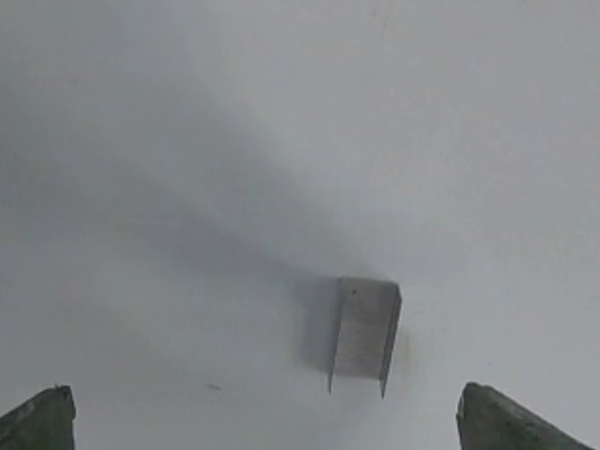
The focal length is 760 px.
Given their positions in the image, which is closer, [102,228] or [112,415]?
[102,228]

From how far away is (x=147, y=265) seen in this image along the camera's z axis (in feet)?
0.541

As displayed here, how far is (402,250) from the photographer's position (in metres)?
0.162

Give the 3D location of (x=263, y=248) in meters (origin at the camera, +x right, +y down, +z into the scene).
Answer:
(-0.008, 0.005, 0.163)

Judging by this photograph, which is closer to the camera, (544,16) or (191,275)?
(544,16)

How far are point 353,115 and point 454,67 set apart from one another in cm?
2.1

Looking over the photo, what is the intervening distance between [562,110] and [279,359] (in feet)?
0.263

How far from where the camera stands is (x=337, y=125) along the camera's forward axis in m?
0.151

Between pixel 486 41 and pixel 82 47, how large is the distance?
7.6 centimetres

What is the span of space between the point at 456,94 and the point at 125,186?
6.9 cm

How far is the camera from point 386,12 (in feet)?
0.468

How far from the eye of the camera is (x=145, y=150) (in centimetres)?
15.4

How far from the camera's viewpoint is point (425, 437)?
7.18 inches

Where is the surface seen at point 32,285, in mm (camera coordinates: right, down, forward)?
(-60, 14, 168)

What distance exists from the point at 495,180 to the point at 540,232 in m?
0.016

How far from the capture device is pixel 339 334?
171 mm

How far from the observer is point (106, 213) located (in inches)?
6.30

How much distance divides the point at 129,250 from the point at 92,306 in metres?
0.017

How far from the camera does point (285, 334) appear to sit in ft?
0.562

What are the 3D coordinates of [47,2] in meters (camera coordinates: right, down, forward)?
(-0.047, -0.041, 0.143)
